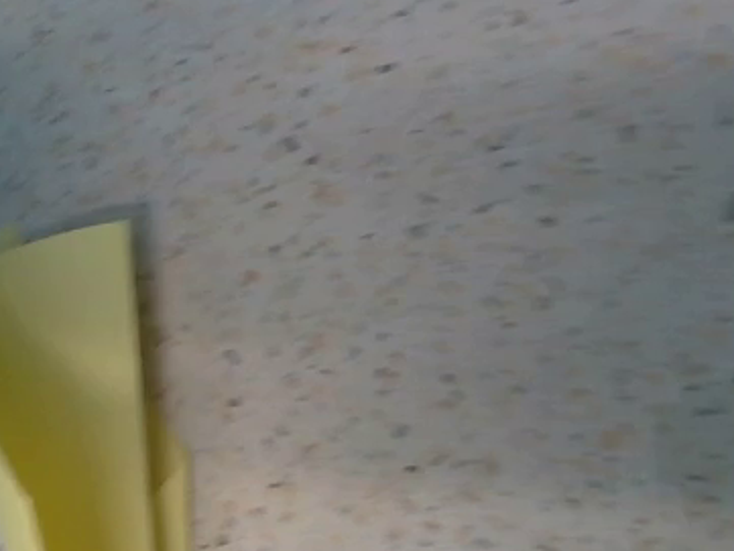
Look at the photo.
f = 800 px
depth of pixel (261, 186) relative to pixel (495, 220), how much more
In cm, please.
The gap is 2.5 centimeters.
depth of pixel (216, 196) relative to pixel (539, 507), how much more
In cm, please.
The gap is 4.6 centimeters.
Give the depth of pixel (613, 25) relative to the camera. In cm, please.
Approximately 16.6 centimeters.
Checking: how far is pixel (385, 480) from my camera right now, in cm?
Roughly 16.6 centimeters from the viewpoint.
